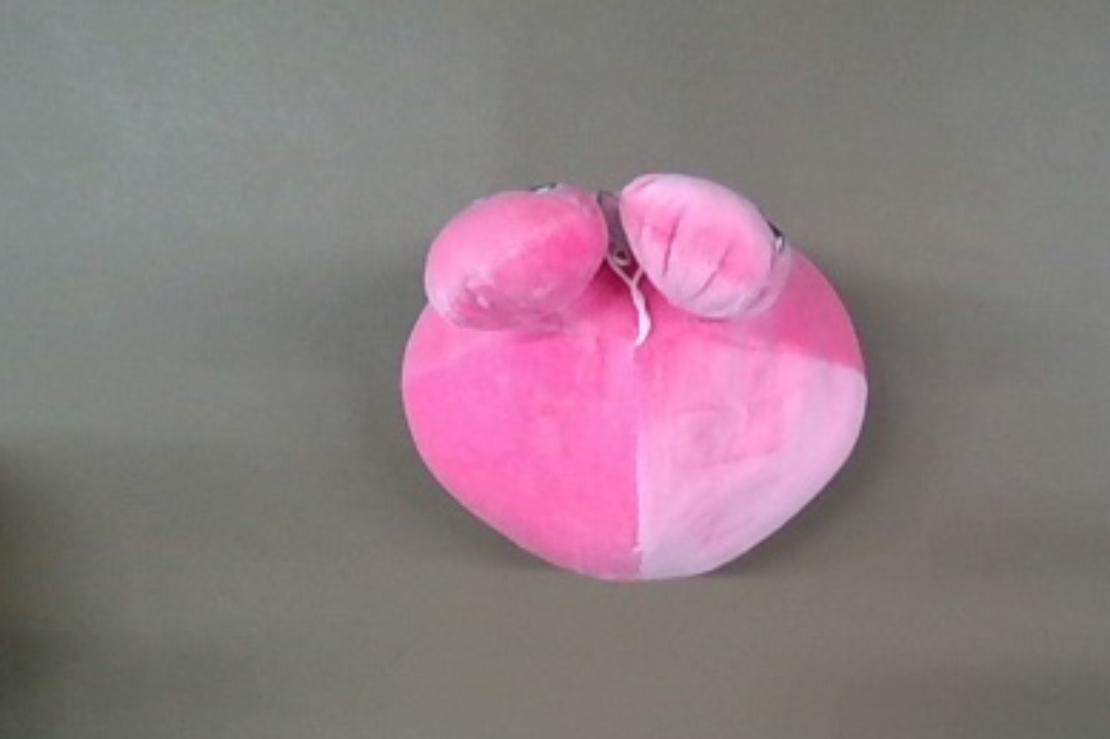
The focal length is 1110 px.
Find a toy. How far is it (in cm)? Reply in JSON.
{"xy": [634, 372], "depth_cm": 36.7}
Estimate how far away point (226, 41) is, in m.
0.482
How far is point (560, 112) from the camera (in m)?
0.489
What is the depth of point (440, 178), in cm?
49.6
